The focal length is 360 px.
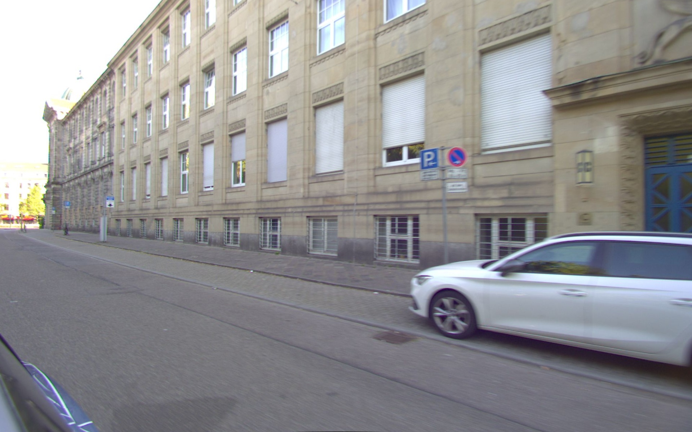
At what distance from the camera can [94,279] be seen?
9.88 m

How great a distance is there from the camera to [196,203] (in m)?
20.8

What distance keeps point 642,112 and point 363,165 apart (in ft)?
23.1

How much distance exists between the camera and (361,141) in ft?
39.0

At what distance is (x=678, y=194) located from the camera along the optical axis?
6.96m

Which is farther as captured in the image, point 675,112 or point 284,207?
point 284,207

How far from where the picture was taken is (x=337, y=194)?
12807 mm

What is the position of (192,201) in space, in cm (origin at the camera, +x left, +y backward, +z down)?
(864, -2100, -74)

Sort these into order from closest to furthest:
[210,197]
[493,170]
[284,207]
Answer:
[493,170] → [284,207] → [210,197]

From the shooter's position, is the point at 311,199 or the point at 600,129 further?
the point at 311,199

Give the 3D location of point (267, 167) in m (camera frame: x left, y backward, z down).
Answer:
(3.28, -16.25, -2.08)

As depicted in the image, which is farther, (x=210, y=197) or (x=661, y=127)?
(x=210, y=197)

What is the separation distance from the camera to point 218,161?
1884 centimetres

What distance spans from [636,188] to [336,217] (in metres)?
8.28

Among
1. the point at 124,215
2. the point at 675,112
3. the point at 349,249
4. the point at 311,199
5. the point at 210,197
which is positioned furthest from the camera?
the point at 124,215

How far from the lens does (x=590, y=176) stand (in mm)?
7274

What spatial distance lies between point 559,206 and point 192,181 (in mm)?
18992

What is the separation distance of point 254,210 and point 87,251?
34.0 ft

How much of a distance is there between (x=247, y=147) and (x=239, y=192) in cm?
218

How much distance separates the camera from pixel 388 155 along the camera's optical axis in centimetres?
1205

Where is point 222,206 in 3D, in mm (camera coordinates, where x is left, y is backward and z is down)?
(6023, -18305, -393)

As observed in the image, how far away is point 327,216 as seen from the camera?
42.2 feet

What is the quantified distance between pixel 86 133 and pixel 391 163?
4534 centimetres
